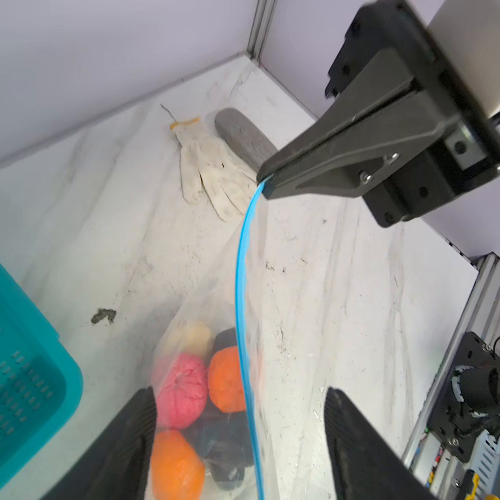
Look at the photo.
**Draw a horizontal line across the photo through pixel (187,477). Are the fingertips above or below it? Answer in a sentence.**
The fingertips appear above pixel (187,477) in the photo.

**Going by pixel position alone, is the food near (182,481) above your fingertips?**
No.

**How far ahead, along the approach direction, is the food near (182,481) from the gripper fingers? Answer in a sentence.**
Along the gripper's pointing direction, the food near (182,481) lies ahead of the fingertips by 0.075m.

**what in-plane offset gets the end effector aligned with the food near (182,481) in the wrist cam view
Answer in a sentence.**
Aiming the tool tip at the food near (182,481) without moving forward requires 0.052m to the left and 0.198m down.

